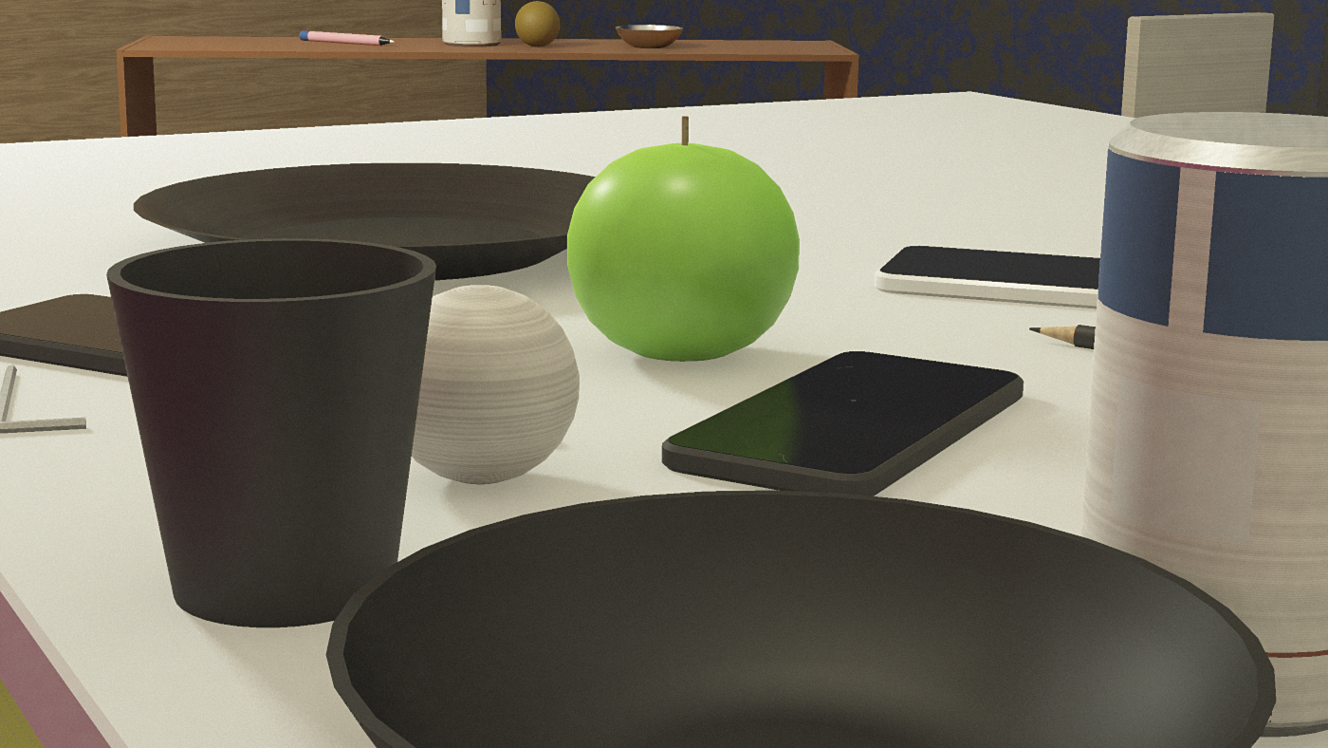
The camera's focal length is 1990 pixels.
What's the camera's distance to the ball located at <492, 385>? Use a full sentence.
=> The ball located at <492, 385> has a depth from the camera of 21.3 in.
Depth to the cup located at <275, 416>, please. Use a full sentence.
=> The estimated depth of the cup located at <275, 416> from the camera is 17.4 in.
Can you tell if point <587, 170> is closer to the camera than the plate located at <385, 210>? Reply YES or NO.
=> NO
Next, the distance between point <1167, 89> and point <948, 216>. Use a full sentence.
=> A string stretched from point <1167, 89> to point <948, 216> would measure 114.2 in.
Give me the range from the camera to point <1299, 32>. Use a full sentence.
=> Point <1299, 32> has a depth from the camera of 151.3 in.
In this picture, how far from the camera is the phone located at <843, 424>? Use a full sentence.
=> Measured from the camera, the phone located at <843, 424> is 23.9 in away.
